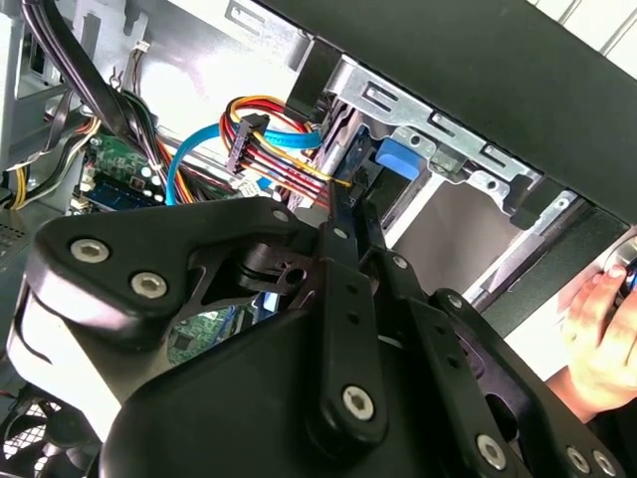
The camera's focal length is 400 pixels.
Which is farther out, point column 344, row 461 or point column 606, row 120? point column 606, row 120
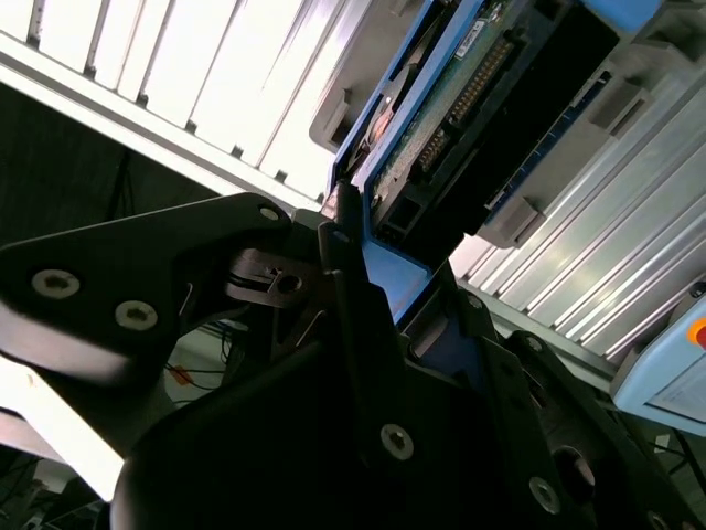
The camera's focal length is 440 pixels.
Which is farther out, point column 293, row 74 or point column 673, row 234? point column 673, row 234
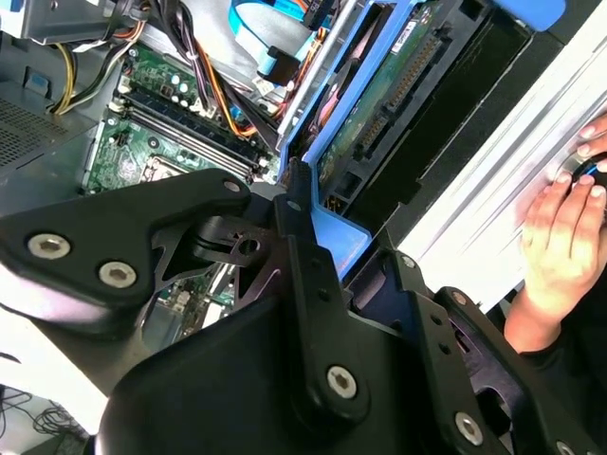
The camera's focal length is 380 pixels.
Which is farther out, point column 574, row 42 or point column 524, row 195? point column 524, row 195
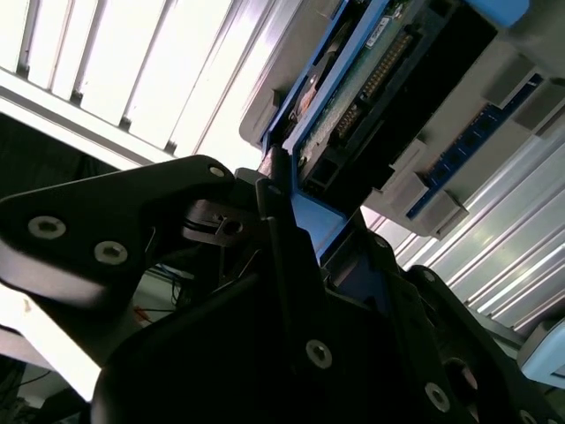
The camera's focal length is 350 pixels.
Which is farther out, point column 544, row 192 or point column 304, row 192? point column 544, row 192
